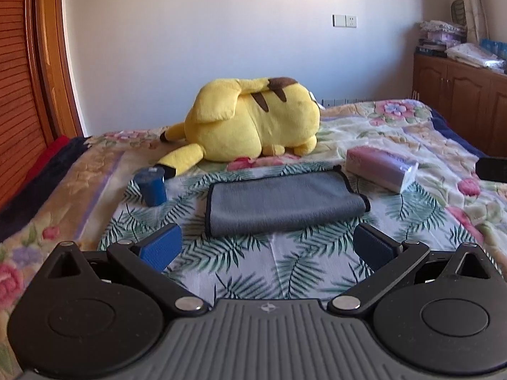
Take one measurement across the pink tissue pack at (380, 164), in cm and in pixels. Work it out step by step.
Actual span ≈ 7.8 cm
Edges: (372, 183), (387, 151)
Span in the image = √((387 - 372)² + (183 - 151)²) = 35 px
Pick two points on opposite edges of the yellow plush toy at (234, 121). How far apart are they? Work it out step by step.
Actual span ≈ 22.3 cm
Edges: (227, 78), (241, 158)
Span in the image = √((241 - 227)² + (158 - 78)²) = 81 px
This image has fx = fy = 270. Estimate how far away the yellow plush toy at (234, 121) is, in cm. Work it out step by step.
Depth = focal length × actual span / span in the image = 270 × 22.3 / 81 = 74.3 cm
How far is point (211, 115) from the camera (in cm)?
65.5
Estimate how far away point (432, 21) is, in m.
1.416
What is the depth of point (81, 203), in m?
0.520
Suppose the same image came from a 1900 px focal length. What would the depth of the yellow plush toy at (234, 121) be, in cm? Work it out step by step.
Depth = focal length × actual span / span in the image = 1900 × 22.3 / 81 = 523.1 cm
